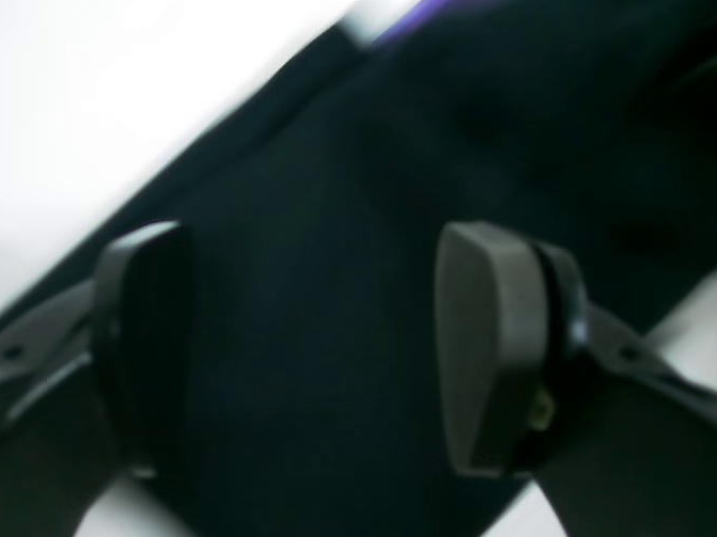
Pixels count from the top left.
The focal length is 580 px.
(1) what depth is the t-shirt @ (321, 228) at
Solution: 21.7 centimeters.
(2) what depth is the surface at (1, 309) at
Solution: 19.2 centimeters.
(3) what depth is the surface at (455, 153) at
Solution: 22.9 centimeters.
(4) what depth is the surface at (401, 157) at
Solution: 22.7 centimeters.
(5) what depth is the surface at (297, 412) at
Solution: 20.6 centimeters.
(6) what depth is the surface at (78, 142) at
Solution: 20.7 centimeters.
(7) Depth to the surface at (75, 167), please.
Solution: 20.5 centimeters.
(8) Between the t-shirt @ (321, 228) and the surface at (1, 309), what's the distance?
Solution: 11.4 centimeters.
